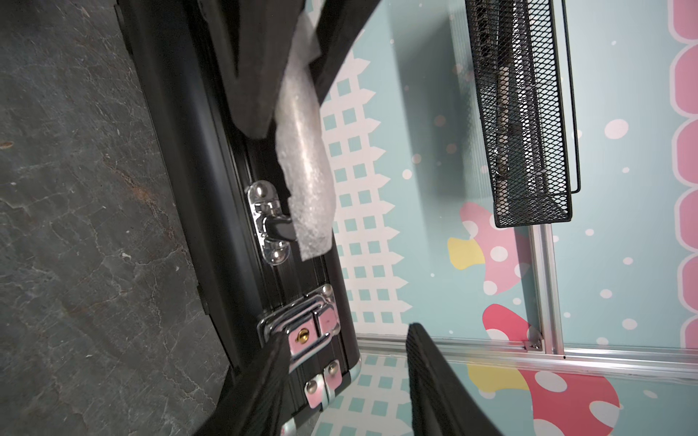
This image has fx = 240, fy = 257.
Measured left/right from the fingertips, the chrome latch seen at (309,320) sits 1.7 centimeters to the left.
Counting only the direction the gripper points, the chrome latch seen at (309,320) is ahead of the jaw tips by 1.9 centimeters.
